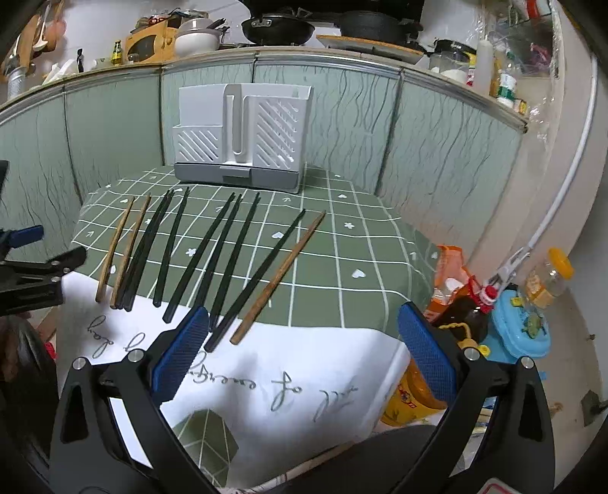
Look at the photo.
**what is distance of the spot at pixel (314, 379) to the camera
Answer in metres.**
0.158 metres.

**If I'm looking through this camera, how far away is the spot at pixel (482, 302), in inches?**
16.9 inches.

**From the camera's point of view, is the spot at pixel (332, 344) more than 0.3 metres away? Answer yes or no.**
No.

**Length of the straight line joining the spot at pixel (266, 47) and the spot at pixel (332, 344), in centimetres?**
79.6 centimetres.

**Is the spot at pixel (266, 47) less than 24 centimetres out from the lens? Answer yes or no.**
No.

